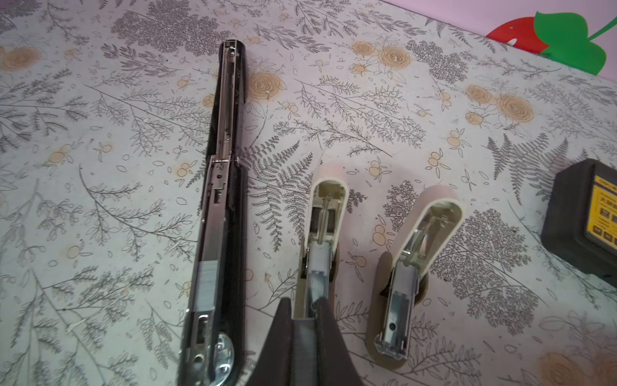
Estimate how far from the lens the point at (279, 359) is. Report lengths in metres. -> 0.06 metres
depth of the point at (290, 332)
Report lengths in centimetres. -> 7 centimetres
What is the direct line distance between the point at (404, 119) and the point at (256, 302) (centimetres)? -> 22 centimetres
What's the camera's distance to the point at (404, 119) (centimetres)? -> 23 centimetres
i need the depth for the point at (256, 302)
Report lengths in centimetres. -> 16 centimetres
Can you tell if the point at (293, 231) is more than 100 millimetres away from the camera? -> Yes
